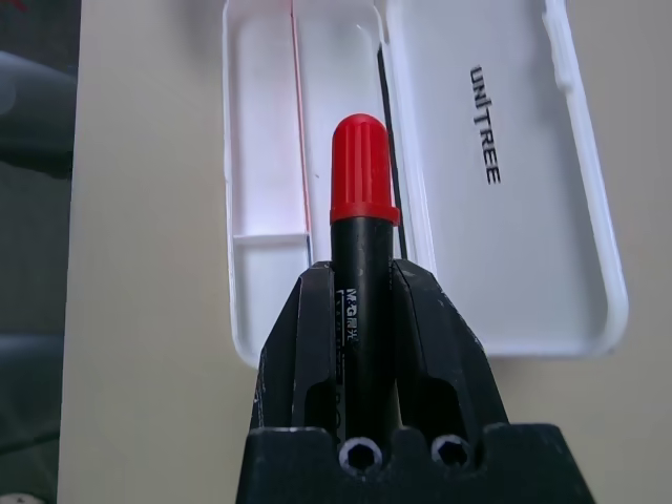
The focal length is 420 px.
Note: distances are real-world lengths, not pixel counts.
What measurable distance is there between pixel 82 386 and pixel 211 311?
0.215 feet

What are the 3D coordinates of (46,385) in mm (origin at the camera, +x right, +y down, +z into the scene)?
(-227, 108, 330)

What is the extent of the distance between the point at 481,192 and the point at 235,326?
126 millimetres

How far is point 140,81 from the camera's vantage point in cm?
22.0

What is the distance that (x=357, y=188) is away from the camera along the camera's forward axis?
0.115m

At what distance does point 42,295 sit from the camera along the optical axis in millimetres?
865

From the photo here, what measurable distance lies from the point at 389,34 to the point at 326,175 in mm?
94

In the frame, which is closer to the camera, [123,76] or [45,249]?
[123,76]

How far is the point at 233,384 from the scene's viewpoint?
194mm

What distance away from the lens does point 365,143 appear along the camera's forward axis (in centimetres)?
11.9

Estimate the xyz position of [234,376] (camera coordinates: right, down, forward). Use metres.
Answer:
(-0.045, 0.059, 0.195)

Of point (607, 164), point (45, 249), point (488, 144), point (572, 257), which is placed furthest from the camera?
point (45, 249)

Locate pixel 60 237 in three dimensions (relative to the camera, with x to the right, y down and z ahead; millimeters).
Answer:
(-589, -31, 900)

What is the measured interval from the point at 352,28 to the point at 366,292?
7.52 inches

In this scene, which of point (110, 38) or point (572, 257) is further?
point (110, 38)

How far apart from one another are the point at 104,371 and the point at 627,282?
0.277 m

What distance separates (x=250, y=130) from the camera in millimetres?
220

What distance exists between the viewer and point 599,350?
0.124 m

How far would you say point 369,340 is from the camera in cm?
10.5

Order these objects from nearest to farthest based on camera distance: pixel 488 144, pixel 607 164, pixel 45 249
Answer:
pixel 488 144, pixel 607 164, pixel 45 249

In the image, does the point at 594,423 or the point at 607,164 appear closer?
the point at 594,423

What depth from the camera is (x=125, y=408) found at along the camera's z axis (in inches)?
7.34
